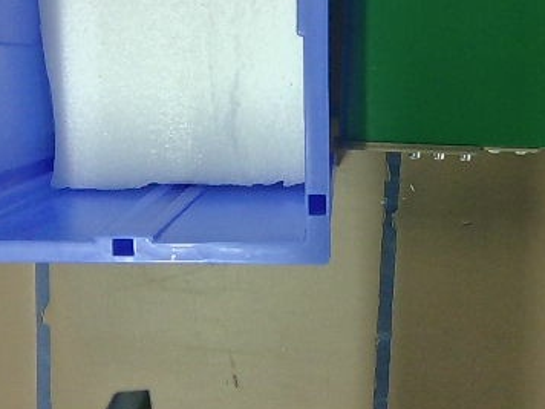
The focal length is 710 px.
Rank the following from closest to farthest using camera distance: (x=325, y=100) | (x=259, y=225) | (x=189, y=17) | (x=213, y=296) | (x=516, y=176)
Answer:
(x=325, y=100), (x=259, y=225), (x=189, y=17), (x=516, y=176), (x=213, y=296)

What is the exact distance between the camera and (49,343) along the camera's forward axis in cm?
52.2

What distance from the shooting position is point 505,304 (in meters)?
0.48

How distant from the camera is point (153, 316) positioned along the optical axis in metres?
0.51

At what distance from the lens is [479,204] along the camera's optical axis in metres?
0.47

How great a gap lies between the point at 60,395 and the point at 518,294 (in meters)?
0.33

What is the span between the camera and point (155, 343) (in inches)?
20.21

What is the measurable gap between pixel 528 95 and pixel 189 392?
30.9 cm

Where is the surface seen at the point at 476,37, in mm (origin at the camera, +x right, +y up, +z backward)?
(112, 91, -379)

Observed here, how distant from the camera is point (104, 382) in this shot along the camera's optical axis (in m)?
0.52

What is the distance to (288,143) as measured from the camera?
44.0 cm

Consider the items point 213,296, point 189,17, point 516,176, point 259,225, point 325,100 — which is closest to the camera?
point 325,100

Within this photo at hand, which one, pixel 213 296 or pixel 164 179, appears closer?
pixel 164 179

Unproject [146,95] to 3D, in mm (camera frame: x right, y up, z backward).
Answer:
(-79, 68, -445)

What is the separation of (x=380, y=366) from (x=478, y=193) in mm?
138

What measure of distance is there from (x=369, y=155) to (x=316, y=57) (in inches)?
6.08

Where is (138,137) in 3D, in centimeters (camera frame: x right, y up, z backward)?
(-8.4, 4.3, -45.1)

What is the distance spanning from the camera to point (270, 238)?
35.4 centimetres

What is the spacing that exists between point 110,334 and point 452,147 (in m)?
0.28

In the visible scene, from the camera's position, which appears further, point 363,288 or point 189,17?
point 363,288

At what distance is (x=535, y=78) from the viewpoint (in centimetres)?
37.9

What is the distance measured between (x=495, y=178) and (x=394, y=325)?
0.12 meters

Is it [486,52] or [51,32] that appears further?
[51,32]
